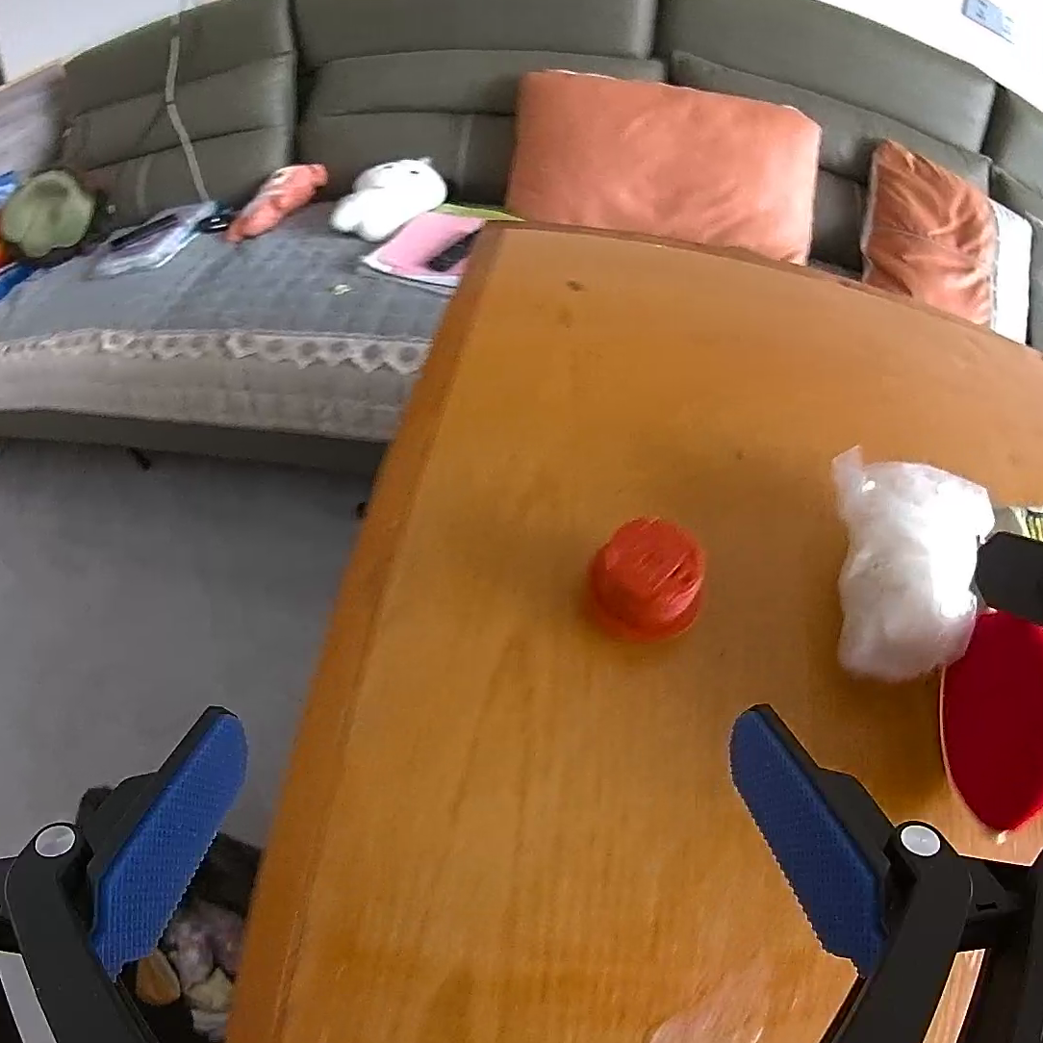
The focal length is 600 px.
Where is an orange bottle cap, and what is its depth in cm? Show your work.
Location: (646, 579)
Opposite edges: (647, 518), (647, 642)
Size in pixels = 642 - 518 = 124 px
Physical size: about 4.3 cm
Distance from the camera = focal length * physical size / size in pixels = 600 * 4.3 / 124 = 20.8 cm
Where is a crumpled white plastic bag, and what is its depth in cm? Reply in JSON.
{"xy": [905, 574], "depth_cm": 17.3}
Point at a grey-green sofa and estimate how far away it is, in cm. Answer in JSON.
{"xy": [392, 74], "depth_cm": 86.0}
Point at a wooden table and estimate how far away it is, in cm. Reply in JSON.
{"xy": [583, 353], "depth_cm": 30.2}
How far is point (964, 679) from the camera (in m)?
0.163
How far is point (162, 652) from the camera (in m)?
0.935
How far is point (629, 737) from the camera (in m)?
0.192
